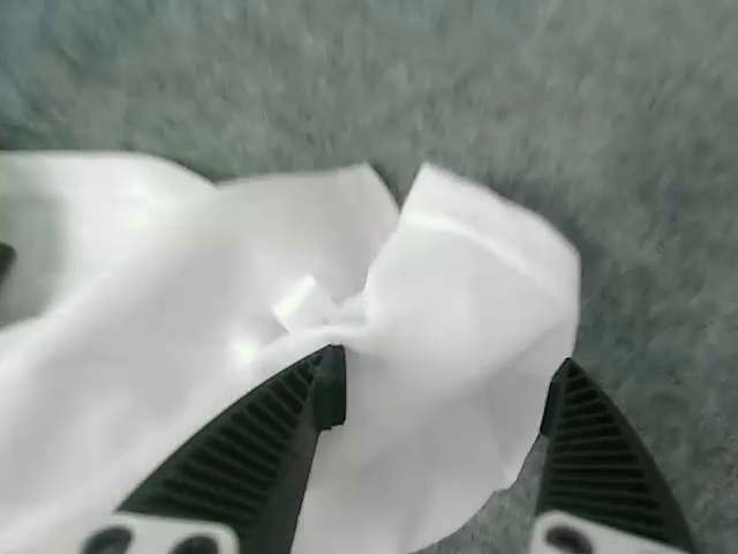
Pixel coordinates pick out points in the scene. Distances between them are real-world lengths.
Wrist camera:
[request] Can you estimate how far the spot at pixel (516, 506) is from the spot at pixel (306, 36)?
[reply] 18.4 cm
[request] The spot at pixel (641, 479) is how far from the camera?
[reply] 8.7 cm
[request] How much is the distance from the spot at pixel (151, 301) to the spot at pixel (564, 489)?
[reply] 12.3 cm
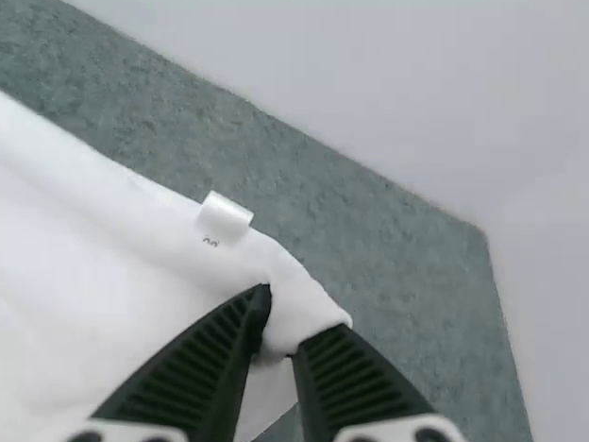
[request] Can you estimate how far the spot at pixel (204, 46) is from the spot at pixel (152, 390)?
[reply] 41.6 cm
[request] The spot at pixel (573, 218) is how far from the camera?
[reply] 51.3 cm
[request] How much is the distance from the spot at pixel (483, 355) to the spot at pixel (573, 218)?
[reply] 20.4 cm
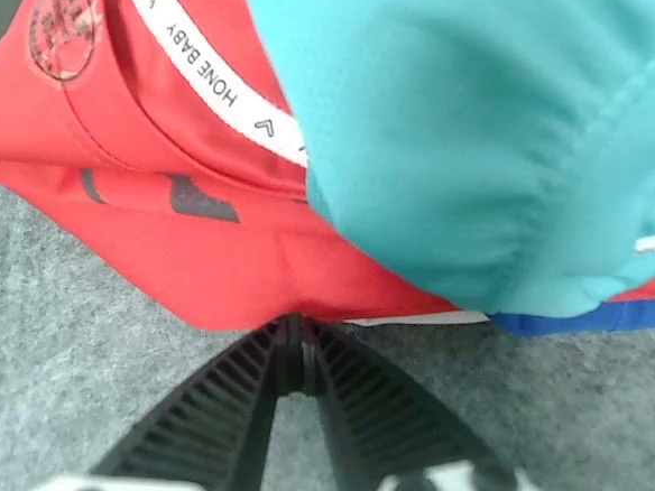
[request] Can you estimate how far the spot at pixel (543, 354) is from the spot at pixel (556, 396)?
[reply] 1.2 cm
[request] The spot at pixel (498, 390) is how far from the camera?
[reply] 15.0 cm
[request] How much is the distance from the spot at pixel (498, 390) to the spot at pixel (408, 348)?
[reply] 2.9 cm
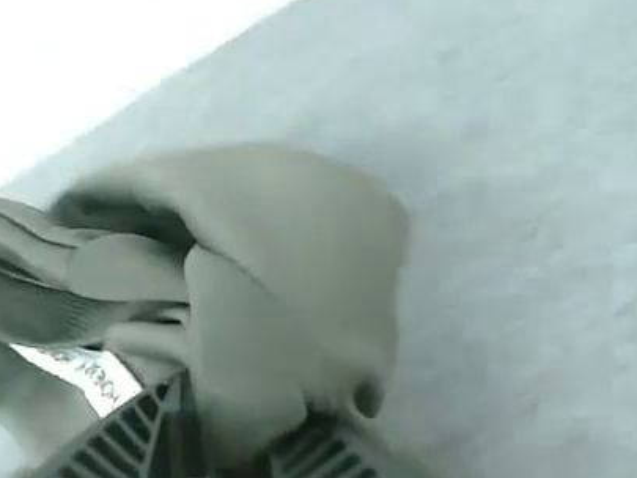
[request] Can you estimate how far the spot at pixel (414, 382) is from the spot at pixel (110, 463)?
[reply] 25.5 cm
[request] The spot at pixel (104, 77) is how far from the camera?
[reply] 46.5 cm
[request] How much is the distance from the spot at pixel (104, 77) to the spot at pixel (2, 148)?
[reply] 8.8 cm
